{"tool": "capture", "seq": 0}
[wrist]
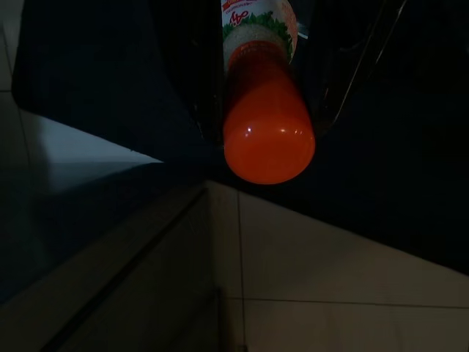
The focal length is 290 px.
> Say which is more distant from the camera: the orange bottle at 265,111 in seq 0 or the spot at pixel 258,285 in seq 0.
the spot at pixel 258,285 in seq 0
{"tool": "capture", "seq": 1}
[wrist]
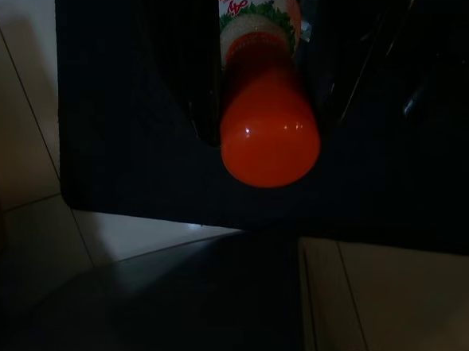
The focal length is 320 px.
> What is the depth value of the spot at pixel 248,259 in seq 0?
~0.839 m
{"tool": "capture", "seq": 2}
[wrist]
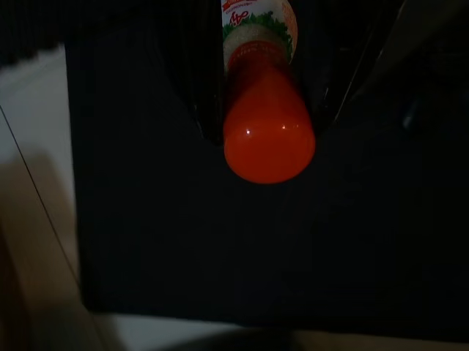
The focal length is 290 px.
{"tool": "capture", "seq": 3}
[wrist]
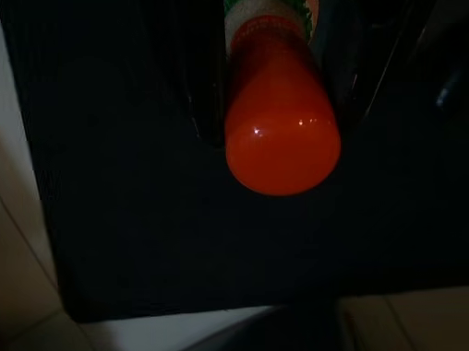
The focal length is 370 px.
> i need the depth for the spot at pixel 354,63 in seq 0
~0.066 m
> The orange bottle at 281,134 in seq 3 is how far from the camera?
~0.069 m
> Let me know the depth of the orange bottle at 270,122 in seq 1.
~0.070 m
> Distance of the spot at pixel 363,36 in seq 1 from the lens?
~0.061 m
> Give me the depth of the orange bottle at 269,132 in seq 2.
~0.073 m
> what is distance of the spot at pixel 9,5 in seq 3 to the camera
~0.697 m
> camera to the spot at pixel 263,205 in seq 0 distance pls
~0.797 m
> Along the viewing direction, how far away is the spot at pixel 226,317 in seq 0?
~0.883 m
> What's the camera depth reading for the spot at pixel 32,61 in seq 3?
~0.706 m
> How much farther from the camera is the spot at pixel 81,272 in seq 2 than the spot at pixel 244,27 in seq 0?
0.670 m
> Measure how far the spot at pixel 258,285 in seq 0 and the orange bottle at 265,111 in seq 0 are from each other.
~0.844 m
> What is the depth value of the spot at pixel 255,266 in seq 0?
~0.841 m
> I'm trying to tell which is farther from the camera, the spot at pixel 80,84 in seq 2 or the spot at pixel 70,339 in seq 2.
the spot at pixel 70,339 in seq 2
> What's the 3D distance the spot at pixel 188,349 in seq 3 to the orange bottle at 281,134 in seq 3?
~0.769 m
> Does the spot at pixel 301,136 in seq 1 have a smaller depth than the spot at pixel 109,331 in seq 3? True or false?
true
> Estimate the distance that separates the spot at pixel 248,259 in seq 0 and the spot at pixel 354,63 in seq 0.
~0.813 m
